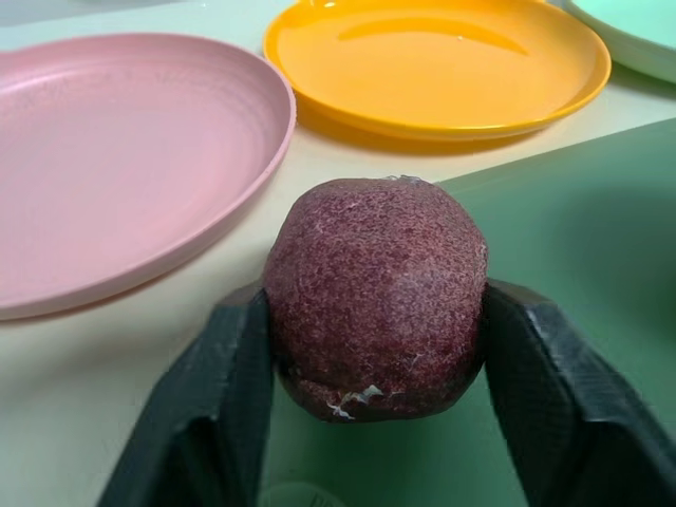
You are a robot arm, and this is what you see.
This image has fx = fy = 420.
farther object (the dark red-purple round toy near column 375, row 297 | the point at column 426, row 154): the point at column 426, row 154
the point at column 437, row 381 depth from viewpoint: 8.1 cm
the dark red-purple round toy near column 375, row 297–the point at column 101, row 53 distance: 24.7 cm
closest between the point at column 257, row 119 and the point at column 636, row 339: the point at column 636, row 339
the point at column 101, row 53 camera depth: 23.8 cm
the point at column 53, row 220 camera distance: 16.1 cm
